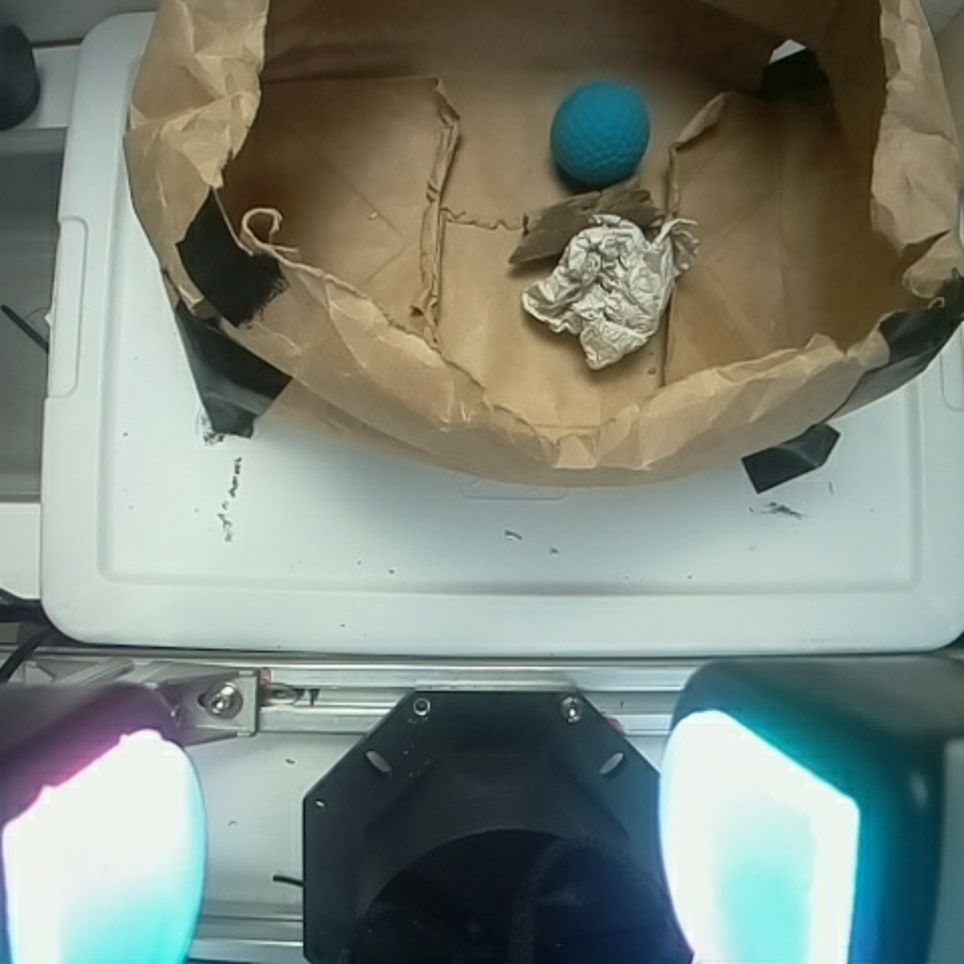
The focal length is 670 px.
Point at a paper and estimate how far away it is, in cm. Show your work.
Position in the image: (609, 286)
Endpoints: (575, 237), (661, 312)
Apparent span = sqrt((661 - 575)^2 + (312 - 237)^2) = 114 px
Physical span: about 4.5 cm
Distance = focal length * physical span / apparent span = 670 * 4.5 / 114 = 26.4 cm
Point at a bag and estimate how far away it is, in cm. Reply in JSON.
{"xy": [456, 414], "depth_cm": 15.8}
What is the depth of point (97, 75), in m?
0.30
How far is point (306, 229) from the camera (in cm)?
29.1
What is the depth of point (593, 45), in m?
0.28
